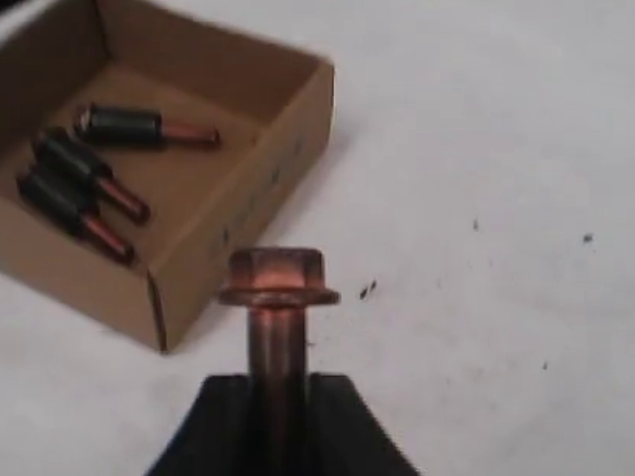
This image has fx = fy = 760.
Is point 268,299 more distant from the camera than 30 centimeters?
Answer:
No
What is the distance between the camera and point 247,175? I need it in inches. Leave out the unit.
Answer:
12.7
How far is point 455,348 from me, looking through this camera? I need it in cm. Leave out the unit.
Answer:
32.3
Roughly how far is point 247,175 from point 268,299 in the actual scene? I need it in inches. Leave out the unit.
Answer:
7.8
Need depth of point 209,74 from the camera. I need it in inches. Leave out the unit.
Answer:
16.0
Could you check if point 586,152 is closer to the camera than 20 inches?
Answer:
Yes
